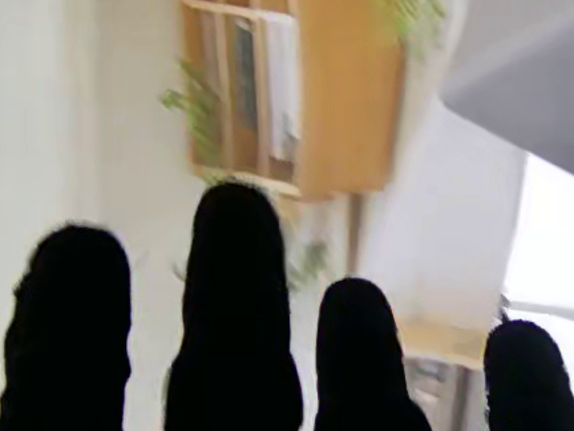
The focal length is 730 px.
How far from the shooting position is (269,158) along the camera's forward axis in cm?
54.0

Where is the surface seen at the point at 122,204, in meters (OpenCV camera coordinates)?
(-0.094, -0.008, 0.453)

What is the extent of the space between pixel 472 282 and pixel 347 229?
296 mm

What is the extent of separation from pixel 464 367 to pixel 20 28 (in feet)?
2.338

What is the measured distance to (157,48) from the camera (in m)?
0.472

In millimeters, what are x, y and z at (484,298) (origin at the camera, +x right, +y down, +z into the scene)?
(258, 108, 924)

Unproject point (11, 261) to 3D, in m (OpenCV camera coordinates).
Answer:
(-0.138, 0.022, 0.405)

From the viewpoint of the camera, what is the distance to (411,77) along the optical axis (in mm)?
700

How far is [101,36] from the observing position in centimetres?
44.4

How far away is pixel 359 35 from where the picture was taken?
63.1 cm

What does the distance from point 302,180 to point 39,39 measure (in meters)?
0.224

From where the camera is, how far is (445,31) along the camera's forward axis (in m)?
0.750

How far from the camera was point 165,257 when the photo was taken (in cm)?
47.8

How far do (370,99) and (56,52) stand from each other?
0.299 metres

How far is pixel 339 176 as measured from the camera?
622 millimetres

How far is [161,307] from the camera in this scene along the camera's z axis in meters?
0.475
